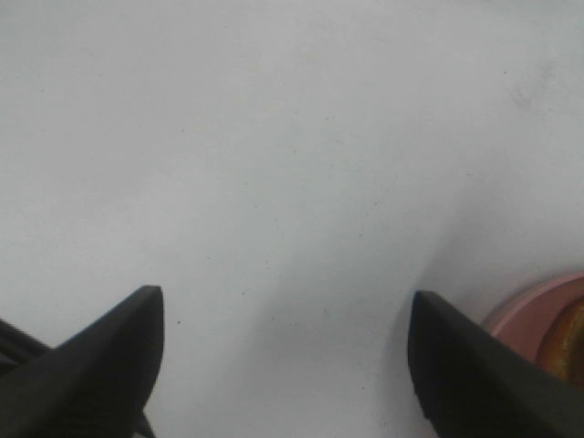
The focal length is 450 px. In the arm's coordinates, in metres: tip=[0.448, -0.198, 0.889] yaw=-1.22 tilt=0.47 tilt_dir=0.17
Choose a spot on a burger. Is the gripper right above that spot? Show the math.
Burger: at (570, 340)
Spot straight below the gripper: (264, 280)
Gap right in the picture ≈ 0.164 m
Gap up in the picture ≈ -0.030 m
Picture right, in the arm's axes = (cos(yaw), sin(yaw)) = (cos(-1.22), sin(-1.22)) = (0.344, -0.939)
Picture up, in the arm's axes = (-sin(yaw), cos(yaw)) = (0.939, 0.344)
Move = gap right · picture right + gap up · picture up = 0.164 · (0.344, -0.939) + (-0.030) · (0.939, 0.344) = (0.028, -0.164) m
New position = tip + move = (0.448, -0.198) + (0.028, -0.164) = (0.476, -0.362) m
Distance to move = √(0.028² + (-0.164)²) = 0.166 m
Lined up (within 0.02 m)? 0.166 ≥ 0.02, so no
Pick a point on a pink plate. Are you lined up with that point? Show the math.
Pink plate: at (529, 315)
Spot straight below the gripper: (264, 280)
Gap right in the picture ≈ 0.150 m
Gap up in the picture ≈ -0.019 m
Picture right, in the arm's axes = (cos(yaw), sin(yaw)) = (cos(-1.22), sin(-1.22)) = (0.344, -0.939)
Picture up, in the arm's axes = (-sin(yaw), cos(yaw)) = (0.939, 0.344)
Move = gap right · picture right + gap up · picture up = 0.150 · (0.344, -0.939) + (-0.019) · (0.939, 0.344) = (0.034, -0.147) m
New position = tip + move = (0.448, -0.198) + (0.034, -0.147) = (0.482, -0.345) m
Distance to move = √(0.034² + (-0.147)²) = 0.151 m
Lined up (within 0.02 m)? 0.151 ≥ 0.02, so no
